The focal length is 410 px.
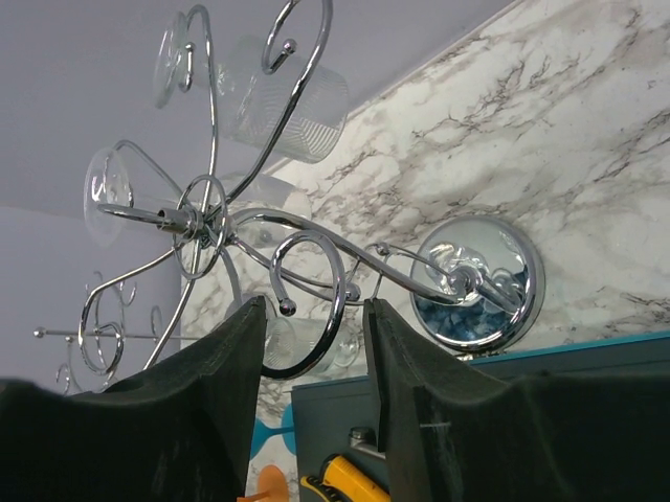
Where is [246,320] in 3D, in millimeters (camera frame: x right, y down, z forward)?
(-27, 20, 121)

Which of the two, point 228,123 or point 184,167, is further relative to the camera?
point 184,167

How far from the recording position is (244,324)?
0.385ft

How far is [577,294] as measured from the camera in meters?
0.374

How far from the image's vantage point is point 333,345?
571mm

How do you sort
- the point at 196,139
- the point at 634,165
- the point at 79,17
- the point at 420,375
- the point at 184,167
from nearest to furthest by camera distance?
the point at 420,375
the point at 634,165
the point at 79,17
the point at 196,139
the point at 184,167

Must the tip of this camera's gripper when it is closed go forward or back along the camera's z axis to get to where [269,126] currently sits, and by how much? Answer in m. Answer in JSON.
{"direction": "forward", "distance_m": 0.135}

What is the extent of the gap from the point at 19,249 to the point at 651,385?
0.978 metres

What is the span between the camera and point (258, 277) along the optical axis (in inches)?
28.63

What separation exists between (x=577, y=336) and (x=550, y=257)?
0.077 meters

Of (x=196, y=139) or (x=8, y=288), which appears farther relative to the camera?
(x=8, y=288)

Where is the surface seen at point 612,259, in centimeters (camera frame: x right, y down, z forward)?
(24.3, 0.5, 35.9)

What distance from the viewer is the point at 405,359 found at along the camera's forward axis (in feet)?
0.297

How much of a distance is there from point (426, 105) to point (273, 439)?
0.535 meters

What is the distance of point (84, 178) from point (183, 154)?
198 mm

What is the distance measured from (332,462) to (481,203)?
13.18 inches

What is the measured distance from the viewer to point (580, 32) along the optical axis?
411 millimetres

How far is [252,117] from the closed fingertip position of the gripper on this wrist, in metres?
0.181

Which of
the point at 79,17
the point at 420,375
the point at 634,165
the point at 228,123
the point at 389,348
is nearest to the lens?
the point at 420,375

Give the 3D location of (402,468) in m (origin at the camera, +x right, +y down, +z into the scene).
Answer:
(0.015, 0.050, 0.096)

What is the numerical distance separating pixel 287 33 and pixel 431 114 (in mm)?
204

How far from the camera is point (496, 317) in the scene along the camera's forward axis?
407 millimetres

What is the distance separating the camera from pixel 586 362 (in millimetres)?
323

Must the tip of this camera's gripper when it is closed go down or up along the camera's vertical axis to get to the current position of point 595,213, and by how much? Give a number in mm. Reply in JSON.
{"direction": "up", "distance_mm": 57}

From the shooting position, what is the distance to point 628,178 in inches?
14.21

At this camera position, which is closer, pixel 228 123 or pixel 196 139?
pixel 228 123

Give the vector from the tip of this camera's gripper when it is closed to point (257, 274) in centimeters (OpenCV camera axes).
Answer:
(-13.9, 1.7, 58.2)
